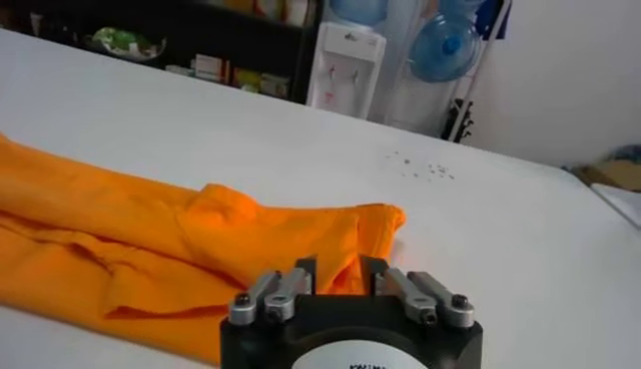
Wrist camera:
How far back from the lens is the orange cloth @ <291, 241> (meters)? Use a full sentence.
The range from the camera to the orange cloth @ <291, 241> is 0.290 meters.
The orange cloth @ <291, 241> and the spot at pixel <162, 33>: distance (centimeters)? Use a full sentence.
The distance separating the orange cloth @ <291, 241> and the spot at pixel <162, 33> is roughly 197.6 centimeters.
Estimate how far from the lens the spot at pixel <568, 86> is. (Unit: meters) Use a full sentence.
The z-distance from the camera to the spot at pixel <568, 86> is 1.696 meters.
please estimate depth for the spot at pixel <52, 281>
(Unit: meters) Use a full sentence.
The spot at pixel <52, 281> has a depth from the camera of 0.218 meters.
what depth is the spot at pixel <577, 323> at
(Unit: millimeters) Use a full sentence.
Along the camera's viewing axis, the spot at pixel <577, 323> is 292 millimeters out.
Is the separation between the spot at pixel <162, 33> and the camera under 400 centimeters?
yes
